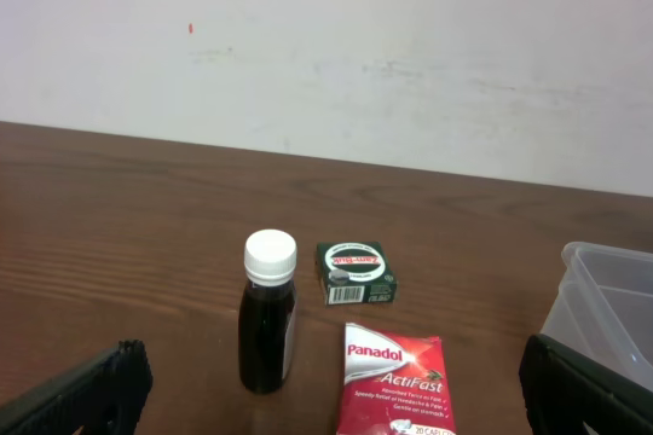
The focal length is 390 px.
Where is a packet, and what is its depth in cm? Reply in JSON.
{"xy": [397, 404], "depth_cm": 23.4}
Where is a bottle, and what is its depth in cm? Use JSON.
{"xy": [267, 307], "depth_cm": 22.9}
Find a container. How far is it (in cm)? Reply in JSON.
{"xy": [630, 309], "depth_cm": 31.3}
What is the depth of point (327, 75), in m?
0.55
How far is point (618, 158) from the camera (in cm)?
58.0
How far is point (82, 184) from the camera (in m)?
0.48
